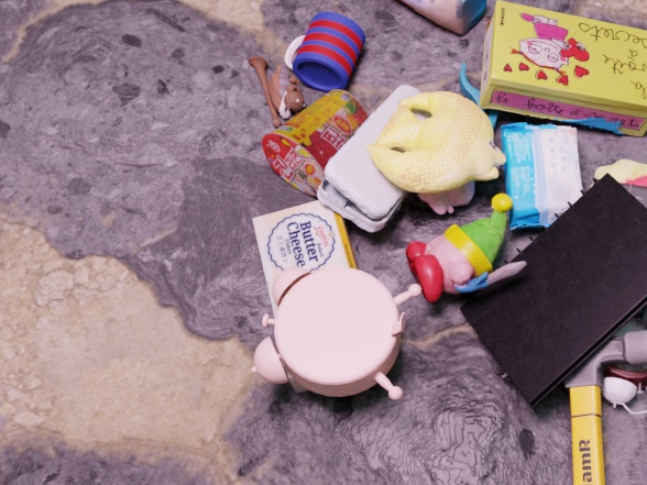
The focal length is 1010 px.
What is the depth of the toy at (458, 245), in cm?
114.5
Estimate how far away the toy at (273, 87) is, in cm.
131.3
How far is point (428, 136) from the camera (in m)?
1.16
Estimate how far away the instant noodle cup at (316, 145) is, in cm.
124.4
